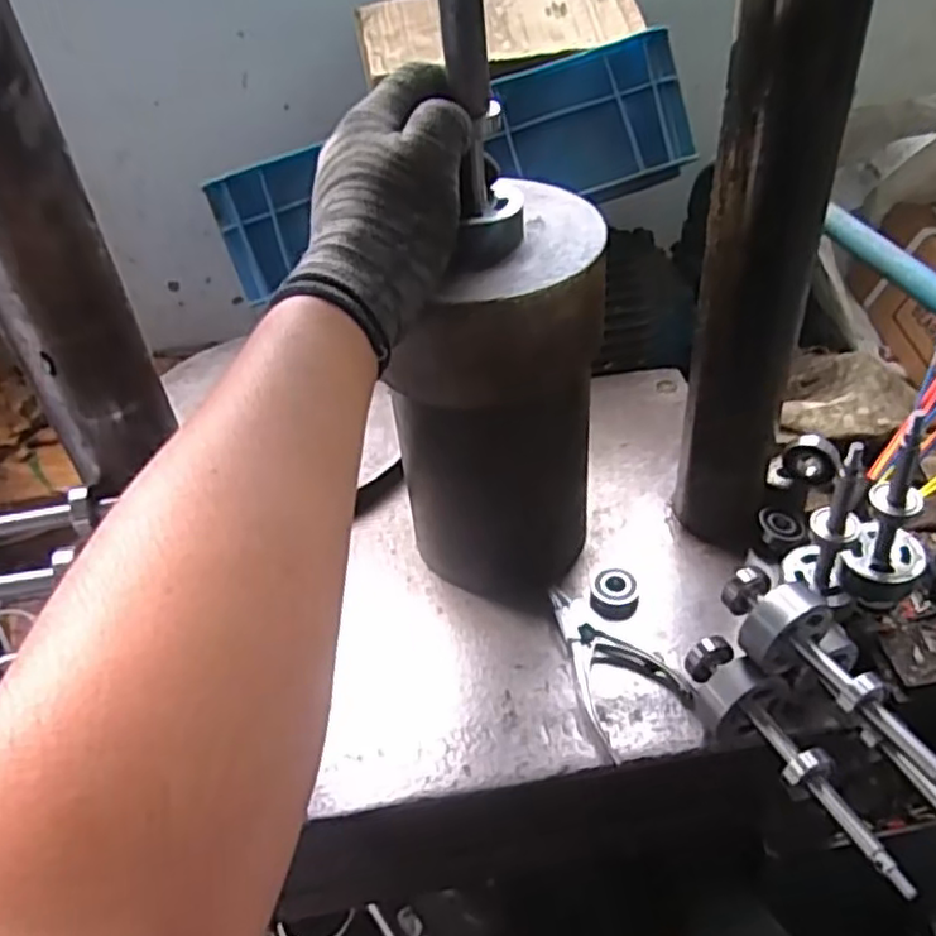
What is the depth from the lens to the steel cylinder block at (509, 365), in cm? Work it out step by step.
Opposite edges: (509, 180), (477, 594)
Real size parallel to the image plane ~ 26.7 cm
Size in the image = sqrt((509 - 477)**2 + (594 - 180)**2) = 415 px
Focal length ~ 830 px
Depth = focal length * real size / size in the image = 830 * 26.7 / 415 = 53.4 cm
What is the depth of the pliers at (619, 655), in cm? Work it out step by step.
Opposite edges: (555, 589), (615, 764)
Real size parallel to the image plane ~ 12.1 cm
Size in the image = sqrt((615 - 555)**2 + (764 - 589)**2) = 185 px
Depth = focal length * real size / size in the image = 830 * 12.1 / 185 = 54.3 cm
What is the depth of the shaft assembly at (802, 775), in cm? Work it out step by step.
Opposite edges: (690, 649), (914, 899)
Real size parallel to the image plane ~ 18.6 cm
Size in the image = sqrt((914 - 690)**2 + (899 - 649)**2) = 336 px
Depth = focal length * real size / size in the image = 830 * 18.6 / 336 = 45.9 cm
